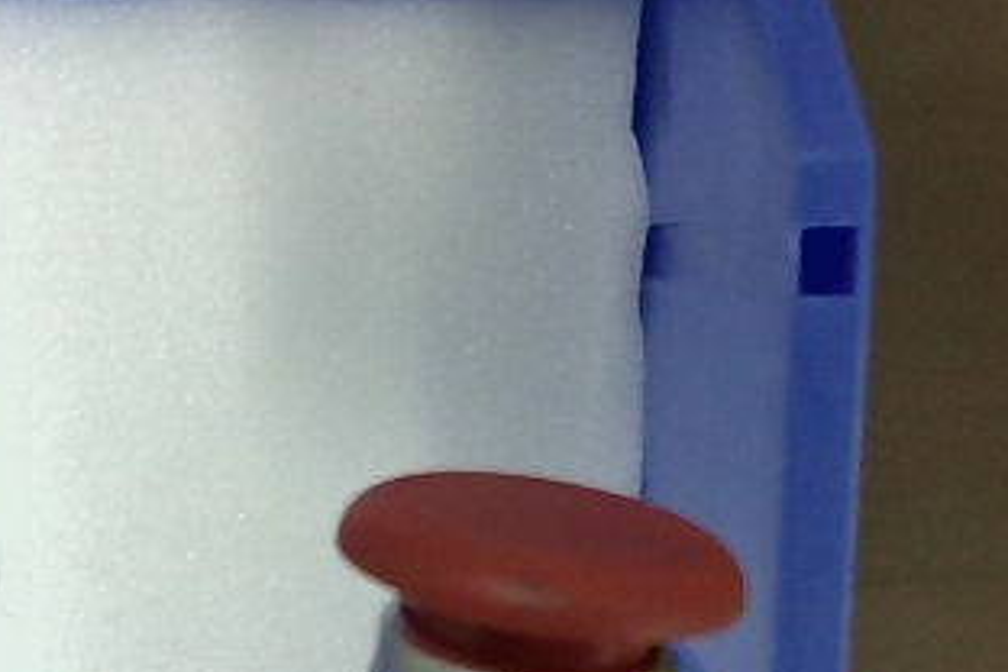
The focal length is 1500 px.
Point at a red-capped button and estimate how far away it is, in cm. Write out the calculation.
Position in the image: (521, 573)
Edges: (340, 546), (742, 613)
Size in pixels = sqrt((742 - 340)^2 + (613 - 546)^2) = 408 px
True size ≈ 3.7 cm
Distance = focal length * true size / size in pixels = 1500 * 3.7 / 408 = 13.6 cm
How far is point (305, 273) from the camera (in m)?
0.330
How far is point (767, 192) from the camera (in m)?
0.238
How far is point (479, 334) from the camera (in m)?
0.332
